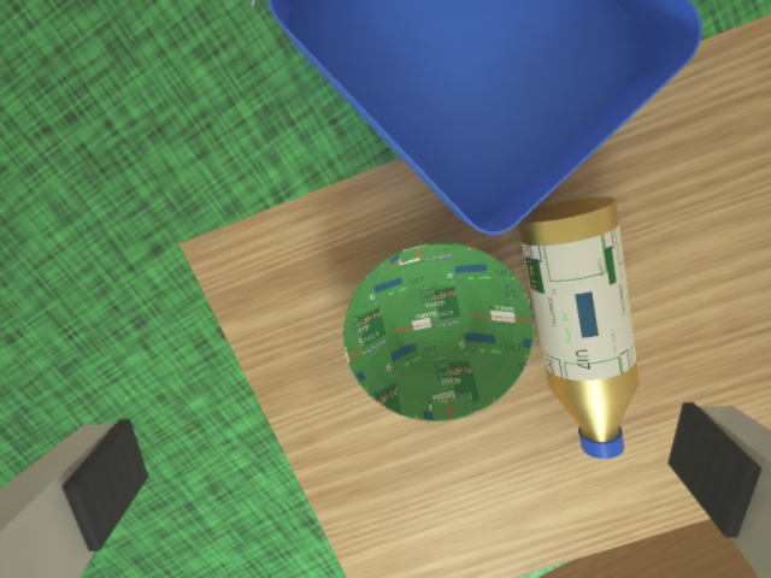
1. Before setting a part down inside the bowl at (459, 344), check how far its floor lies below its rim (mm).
34 millimeters.
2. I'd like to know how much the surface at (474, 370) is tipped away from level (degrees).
43°.
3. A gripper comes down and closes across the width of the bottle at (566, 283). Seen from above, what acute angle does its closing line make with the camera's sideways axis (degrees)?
13°.
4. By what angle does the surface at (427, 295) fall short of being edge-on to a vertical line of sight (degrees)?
90°.
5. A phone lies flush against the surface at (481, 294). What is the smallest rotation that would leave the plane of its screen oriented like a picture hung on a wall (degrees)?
48°.
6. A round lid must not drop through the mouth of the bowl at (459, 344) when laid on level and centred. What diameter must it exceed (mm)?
127 millimeters.
